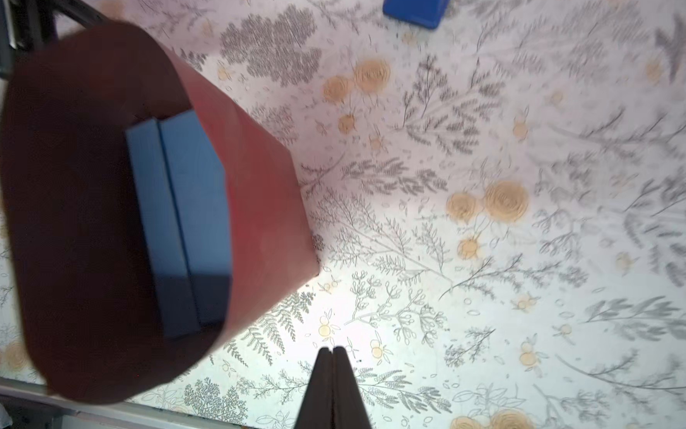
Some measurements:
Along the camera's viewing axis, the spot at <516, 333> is 253 mm out.
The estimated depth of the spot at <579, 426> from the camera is 242 mm.
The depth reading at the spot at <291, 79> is 297 mm.
